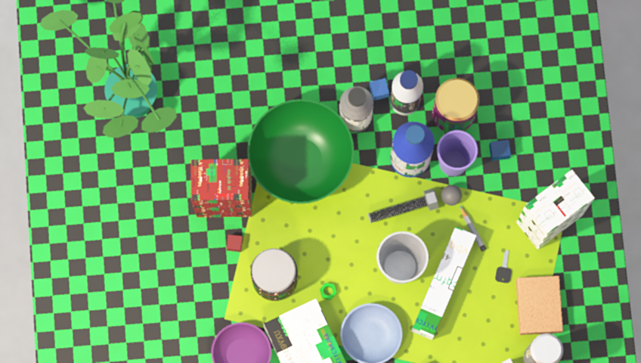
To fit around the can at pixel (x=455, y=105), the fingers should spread 7 cm.
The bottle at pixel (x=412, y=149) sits 342 cm from the camera.
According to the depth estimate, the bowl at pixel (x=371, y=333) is 352 cm from the camera.
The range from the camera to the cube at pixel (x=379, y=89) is 358 cm.
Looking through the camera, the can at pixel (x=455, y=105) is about 349 cm away.
